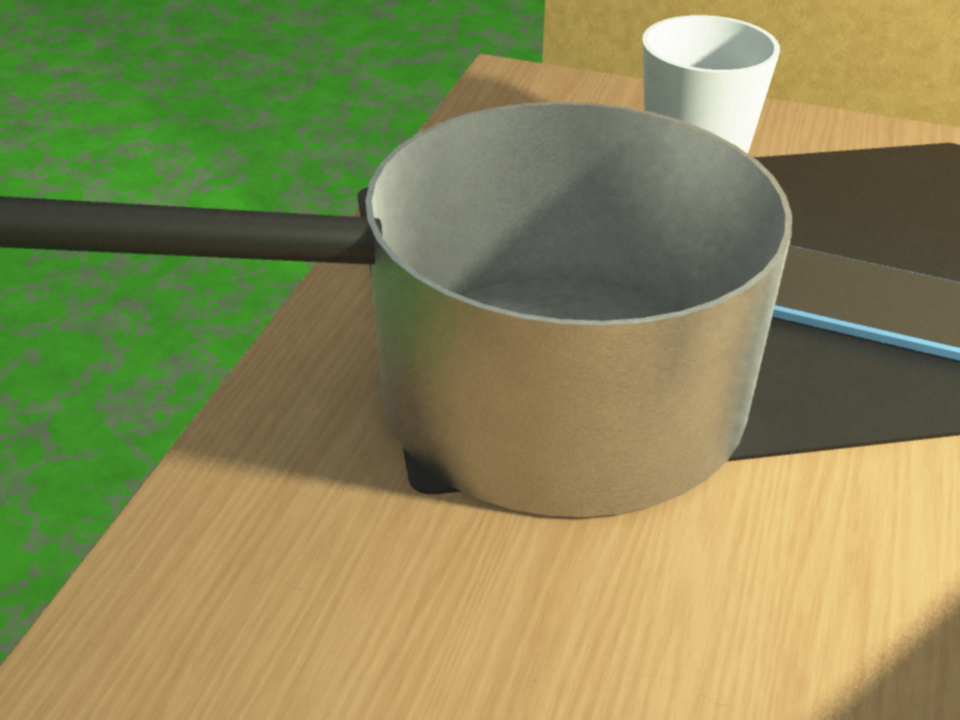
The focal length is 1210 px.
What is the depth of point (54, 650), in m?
0.51
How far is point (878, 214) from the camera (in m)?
0.79
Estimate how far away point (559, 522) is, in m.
0.57
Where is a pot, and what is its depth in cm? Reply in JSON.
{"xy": [536, 250], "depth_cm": 70.4}
